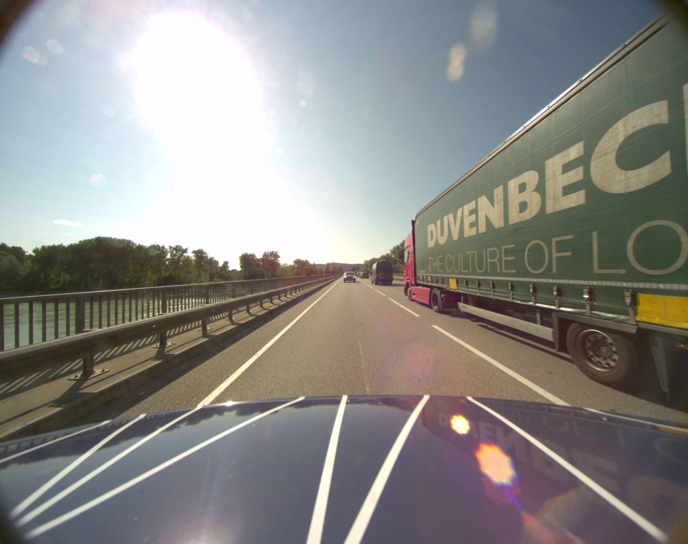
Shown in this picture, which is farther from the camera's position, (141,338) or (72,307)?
(72,307)

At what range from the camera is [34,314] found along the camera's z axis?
3.59 meters

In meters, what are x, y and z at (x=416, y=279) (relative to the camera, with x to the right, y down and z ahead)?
(3.25, 0.23, 10.99)

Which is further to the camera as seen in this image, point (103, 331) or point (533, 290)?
point (103, 331)

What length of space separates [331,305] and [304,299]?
3.66 m

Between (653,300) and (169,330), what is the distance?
669 cm

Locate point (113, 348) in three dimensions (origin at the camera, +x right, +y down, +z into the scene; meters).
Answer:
(-3.23, 1.03, 3.37)

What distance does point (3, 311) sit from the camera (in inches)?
127

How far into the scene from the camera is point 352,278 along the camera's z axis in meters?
40.2

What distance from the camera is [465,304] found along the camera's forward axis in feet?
25.7

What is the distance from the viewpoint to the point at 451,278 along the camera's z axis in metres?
7.26

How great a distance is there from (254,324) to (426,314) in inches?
241

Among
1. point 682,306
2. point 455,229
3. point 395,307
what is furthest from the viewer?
point 395,307

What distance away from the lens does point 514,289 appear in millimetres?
4493

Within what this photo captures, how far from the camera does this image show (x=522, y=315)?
466 centimetres

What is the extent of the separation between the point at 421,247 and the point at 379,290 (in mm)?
10765

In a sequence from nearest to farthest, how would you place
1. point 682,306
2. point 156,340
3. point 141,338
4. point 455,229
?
1. point 682,306
2. point 141,338
3. point 156,340
4. point 455,229

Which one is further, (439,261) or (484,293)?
(439,261)

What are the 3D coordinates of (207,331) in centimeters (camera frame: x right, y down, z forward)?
(-366, 149, 641)

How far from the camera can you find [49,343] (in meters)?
3.79

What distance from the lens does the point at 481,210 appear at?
5438 millimetres

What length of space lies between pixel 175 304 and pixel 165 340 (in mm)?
2769

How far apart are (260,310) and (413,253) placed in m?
7.28
